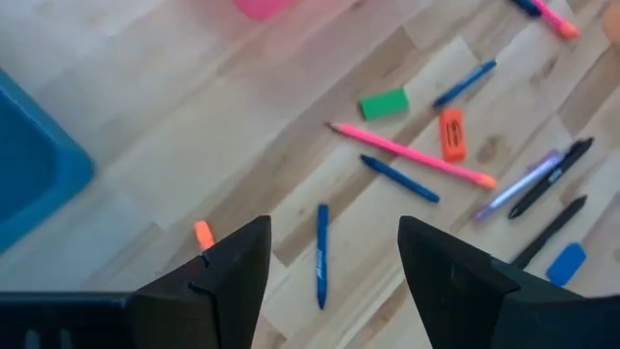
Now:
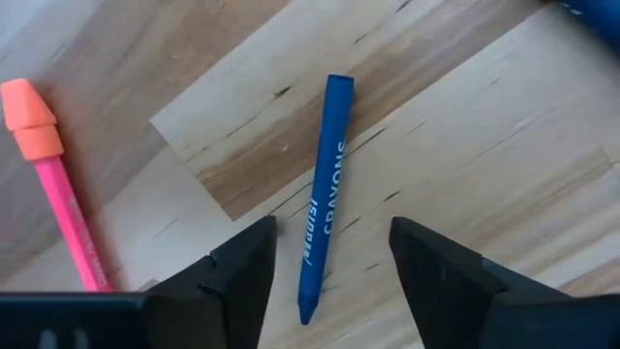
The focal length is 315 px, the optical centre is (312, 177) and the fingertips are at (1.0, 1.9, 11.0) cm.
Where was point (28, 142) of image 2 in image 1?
[205, 245]
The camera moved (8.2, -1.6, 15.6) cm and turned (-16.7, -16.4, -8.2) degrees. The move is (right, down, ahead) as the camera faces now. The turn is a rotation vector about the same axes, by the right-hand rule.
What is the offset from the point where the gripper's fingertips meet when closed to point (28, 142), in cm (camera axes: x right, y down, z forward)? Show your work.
In image 1: (205, 245)
Lens distortion: small
Without the rotation = (205, 245) rotated by (16.7, 16.4, 8.2) degrees = (299, 142)
Disparity in x = 299 - 28 = 271 px
Pixels from centre = 299 - 312 = -13 px
Depth = (focal length * move right - pixels from centre * move ahead) / disparity = (315 * 8.2 - (-13) * 15.6) / 271 = (2583 - (-202.8)) / 271 = 2785.8 / 271 = 10.3 cm
Right of the camera = (x - centre x) * depth / focal length = (28 - 312) * 10.3 / 315 = -9.3 cm
Down from the camera = (y - centre y) * depth / focal length = (142 - 177) * 10.3 / 315 = -1.1 cm
Offset = (right, down, depth) - fingertips = (-9.3, -1.1, 10.3) - (1.0, 1.9, 11.0) = (-10.3, -3.0, -0.7) cm
Between the fingers? no
